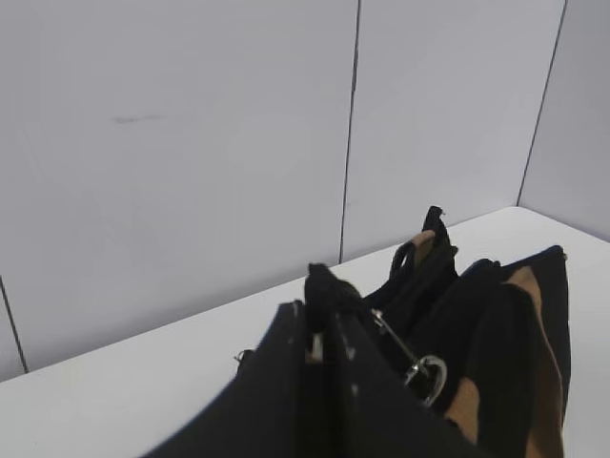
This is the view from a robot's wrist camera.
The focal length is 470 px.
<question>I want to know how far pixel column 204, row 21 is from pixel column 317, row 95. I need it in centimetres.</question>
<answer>About 15.8cm, straight-line.</answer>
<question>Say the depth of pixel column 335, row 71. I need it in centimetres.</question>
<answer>The camera is 55.0cm from pixel column 335, row 71.</answer>
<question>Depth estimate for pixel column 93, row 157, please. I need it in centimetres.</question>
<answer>It's roughly 44.0cm from the lens.</answer>
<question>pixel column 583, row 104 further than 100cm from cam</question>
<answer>no</answer>
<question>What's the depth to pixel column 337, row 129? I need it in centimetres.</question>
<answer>Looks like 58.8cm.</answer>
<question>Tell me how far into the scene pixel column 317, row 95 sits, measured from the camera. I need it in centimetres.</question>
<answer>Close to 55.1cm.</answer>
